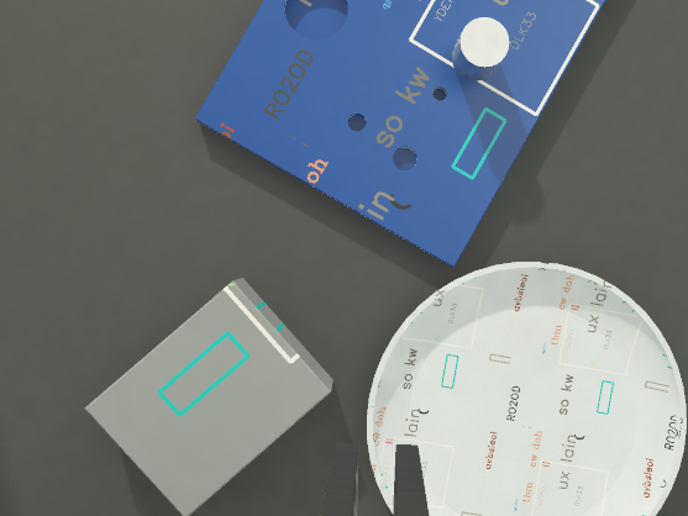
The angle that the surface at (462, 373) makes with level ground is 0 degrees.
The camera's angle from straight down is 2 degrees.
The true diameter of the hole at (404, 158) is 1cm.
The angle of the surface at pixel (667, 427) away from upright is 60 degrees.
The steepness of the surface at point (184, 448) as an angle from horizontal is 0 degrees.
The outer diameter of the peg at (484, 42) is 2cm.
